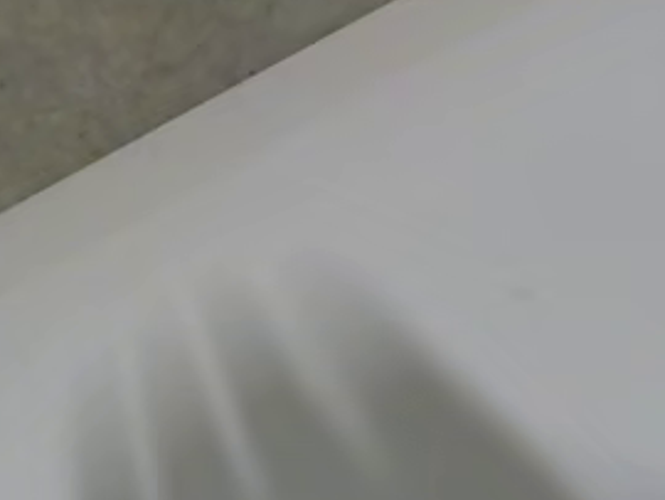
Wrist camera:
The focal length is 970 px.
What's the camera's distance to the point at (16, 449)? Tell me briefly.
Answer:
The camera sees the point at (16, 449) at a depth of 12.0 inches.
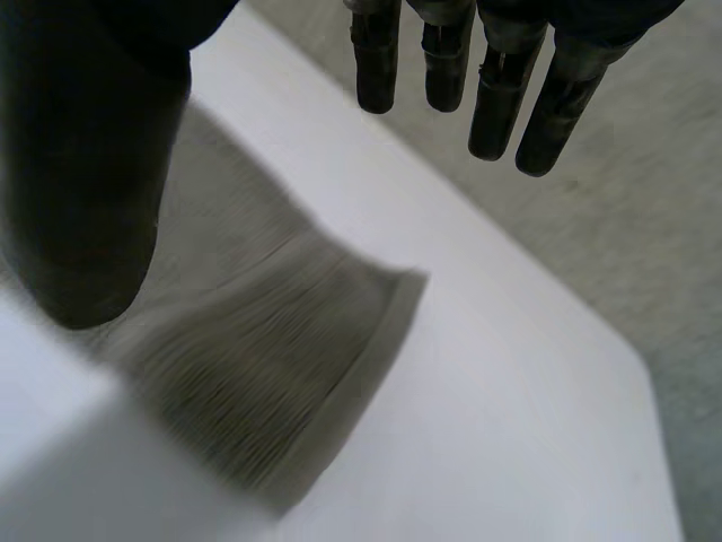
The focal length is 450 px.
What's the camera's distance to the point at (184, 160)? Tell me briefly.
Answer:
The camera sees the point at (184, 160) at a depth of 12.6 inches.
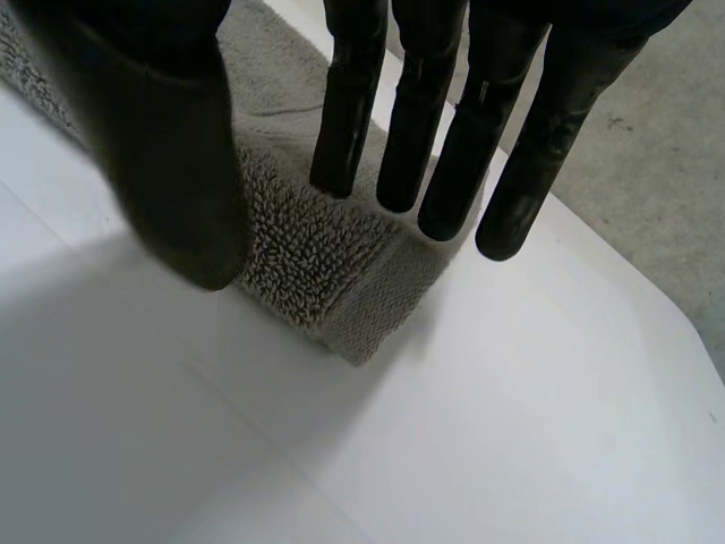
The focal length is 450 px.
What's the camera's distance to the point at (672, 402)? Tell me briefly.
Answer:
The camera sees the point at (672, 402) at a depth of 12.0 inches.
